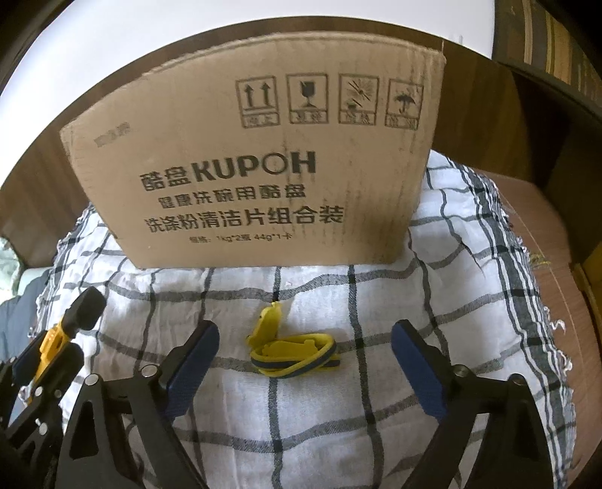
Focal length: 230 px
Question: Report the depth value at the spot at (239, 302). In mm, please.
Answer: Depth: 159 mm.

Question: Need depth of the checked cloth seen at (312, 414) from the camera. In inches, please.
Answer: About 4 in.

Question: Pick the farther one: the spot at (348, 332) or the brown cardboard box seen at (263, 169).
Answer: The farther one is the spot at (348, 332).

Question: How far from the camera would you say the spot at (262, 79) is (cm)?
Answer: Roughly 7 cm.

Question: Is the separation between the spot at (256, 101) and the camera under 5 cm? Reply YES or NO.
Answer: NO

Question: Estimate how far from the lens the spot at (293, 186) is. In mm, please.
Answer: 117 mm, roughly.

